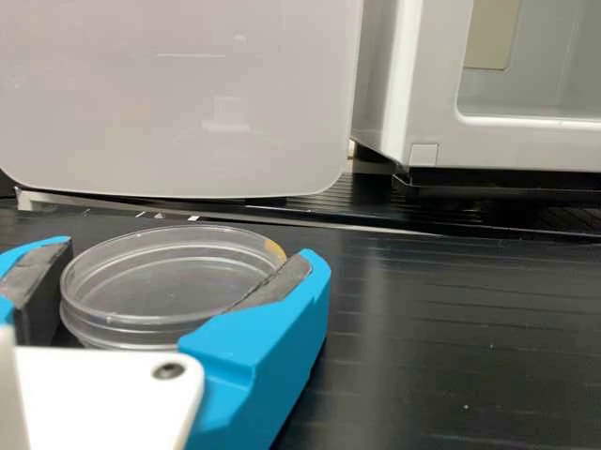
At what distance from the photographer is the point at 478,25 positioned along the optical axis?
0.532 metres

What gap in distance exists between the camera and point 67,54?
12.13 inches

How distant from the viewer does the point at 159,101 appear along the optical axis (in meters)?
0.321

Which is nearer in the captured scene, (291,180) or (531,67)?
(291,180)

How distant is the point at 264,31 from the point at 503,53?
390 mm

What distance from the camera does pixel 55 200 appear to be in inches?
14.12

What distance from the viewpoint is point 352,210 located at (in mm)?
353

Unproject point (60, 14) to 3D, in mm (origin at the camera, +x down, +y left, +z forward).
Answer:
(-147, 167, 296)

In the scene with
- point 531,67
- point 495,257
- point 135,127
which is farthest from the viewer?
point 531,67

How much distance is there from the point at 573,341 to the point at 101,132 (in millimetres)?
331

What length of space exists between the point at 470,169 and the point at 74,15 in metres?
0.305

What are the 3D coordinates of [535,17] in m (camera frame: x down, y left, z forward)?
(-0.259, -0.294, 0.530)

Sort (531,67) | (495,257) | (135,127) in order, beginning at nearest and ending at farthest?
(495,257), (135,127), (531,67)

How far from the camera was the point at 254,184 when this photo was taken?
0.346 meters

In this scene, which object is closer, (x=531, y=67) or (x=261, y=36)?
(x=261, y=36)

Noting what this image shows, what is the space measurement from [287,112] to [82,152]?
0.543 ft

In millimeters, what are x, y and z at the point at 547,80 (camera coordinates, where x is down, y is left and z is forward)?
(-190, -325, 560)

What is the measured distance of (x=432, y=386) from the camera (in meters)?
0.148

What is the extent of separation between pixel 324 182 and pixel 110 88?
0.581ft

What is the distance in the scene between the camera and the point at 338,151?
1.095ft

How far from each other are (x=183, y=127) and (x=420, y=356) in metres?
0.248

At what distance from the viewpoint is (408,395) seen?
0.143 metres

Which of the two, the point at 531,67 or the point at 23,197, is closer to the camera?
the point at 23,197
